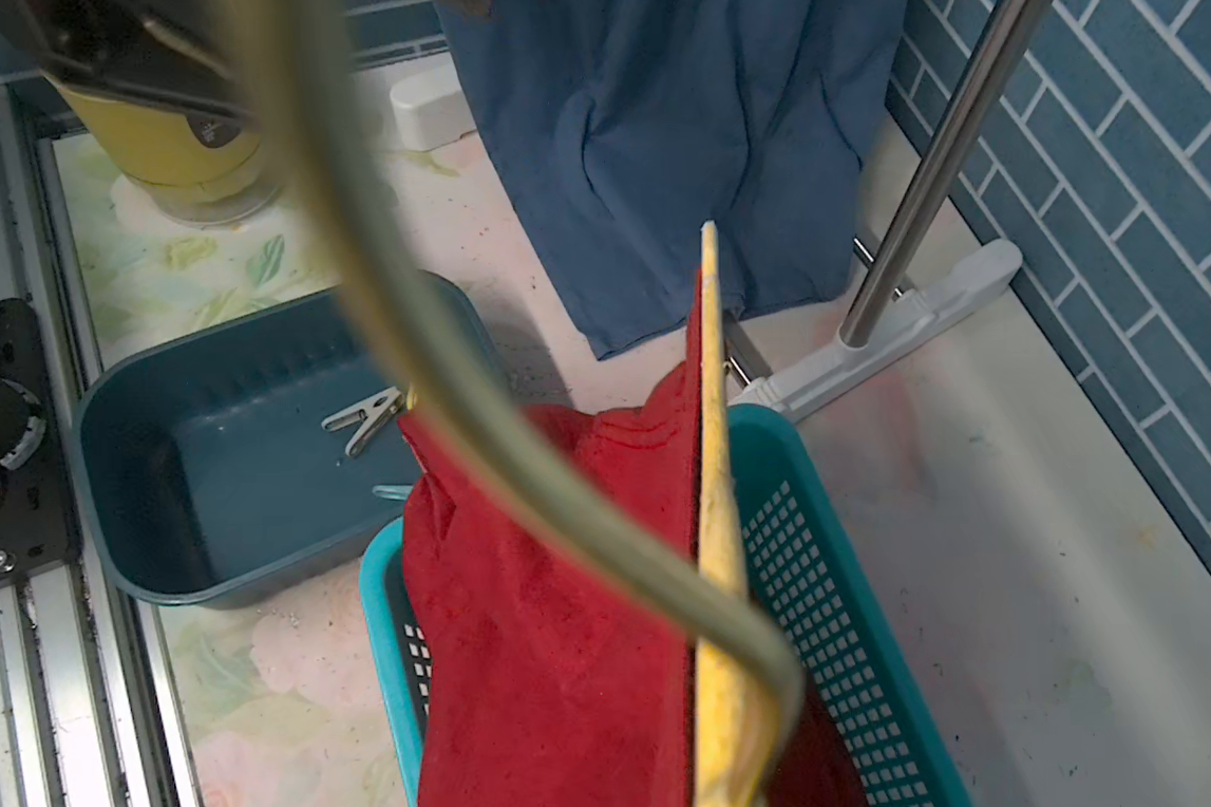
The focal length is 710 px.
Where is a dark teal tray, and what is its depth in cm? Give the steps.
Location: (224, 496)
Opposite edges: (198, 333), (282, 587)
Size in the image = sqrt((282 - 198)**2 + (587 - 333)**2) = 268 px
Physical size ~ 17.1 cm
Depth = focal length * physical size / size in the image = 710 * 17.1 / 268 = 45.3 cm
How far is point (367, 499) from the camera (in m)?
0.497
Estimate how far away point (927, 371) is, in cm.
61.5
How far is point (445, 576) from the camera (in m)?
0.348
